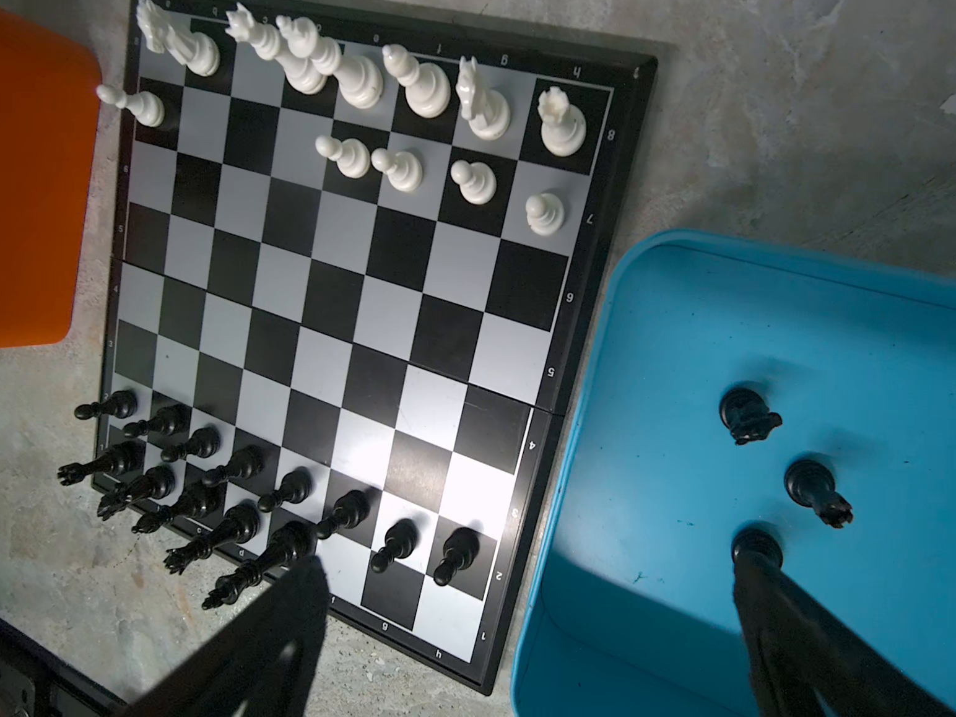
Q1. Which way does the blue tray seen at (922, 378) travel if it's shoved inward, toward the photo's middle, right or left?
A1. Left.

Q2. Which half of the picture (right or left) would you mask so that the part of the blue tray seen at (922, 378) stays visible?
A2. Left.

